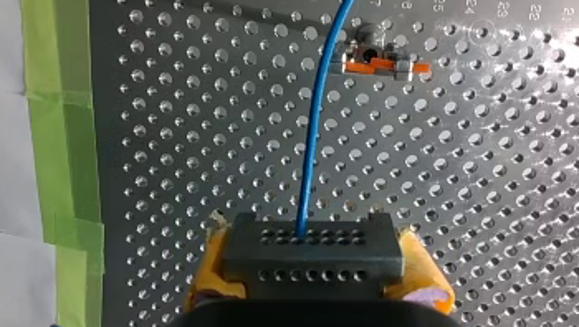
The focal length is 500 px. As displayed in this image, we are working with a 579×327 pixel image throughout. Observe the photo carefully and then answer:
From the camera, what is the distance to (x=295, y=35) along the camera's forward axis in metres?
0.338

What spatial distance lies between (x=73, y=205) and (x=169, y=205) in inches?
3.04

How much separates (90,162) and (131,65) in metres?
0.084

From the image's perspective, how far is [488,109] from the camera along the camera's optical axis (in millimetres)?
334

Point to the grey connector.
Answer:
(311, 245)

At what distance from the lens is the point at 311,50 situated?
0.339 meters

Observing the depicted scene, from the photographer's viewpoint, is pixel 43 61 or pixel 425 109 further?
pixel 43 61

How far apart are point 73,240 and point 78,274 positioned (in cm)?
3.2

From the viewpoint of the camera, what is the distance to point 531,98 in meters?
0.329

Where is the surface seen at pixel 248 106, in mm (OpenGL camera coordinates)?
(-29, 40, -356)

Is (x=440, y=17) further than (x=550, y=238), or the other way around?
(x=550, y=238)

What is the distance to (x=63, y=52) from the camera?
14.31 inches

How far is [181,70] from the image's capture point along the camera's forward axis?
1.167 ft

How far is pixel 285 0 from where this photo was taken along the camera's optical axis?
1.090 ft

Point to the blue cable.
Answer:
(316, 99)

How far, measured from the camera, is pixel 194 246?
395 millimetres

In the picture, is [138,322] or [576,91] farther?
[138,322]

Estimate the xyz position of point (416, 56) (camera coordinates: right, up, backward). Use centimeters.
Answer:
(8.4, 7.1, -33.1)

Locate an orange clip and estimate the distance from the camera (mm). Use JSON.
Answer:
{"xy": [379, 66], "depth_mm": 182}

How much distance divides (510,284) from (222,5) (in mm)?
290
